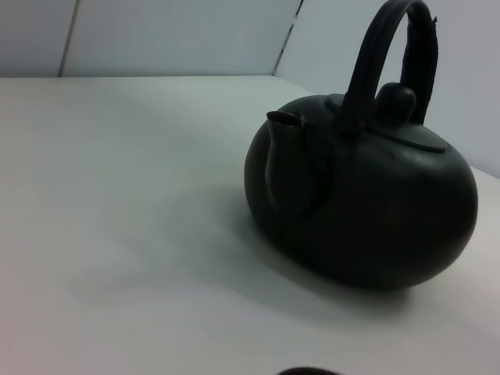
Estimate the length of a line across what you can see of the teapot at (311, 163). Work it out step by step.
Real span ≈ 11.0 cm
Edge pixels: (244, 180), (435, 134)
Span in pixels = √((435 − 244)² + (180 − 134)²) = 196 px
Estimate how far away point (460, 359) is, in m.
0.294
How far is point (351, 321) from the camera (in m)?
0.294
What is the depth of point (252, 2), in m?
0.692
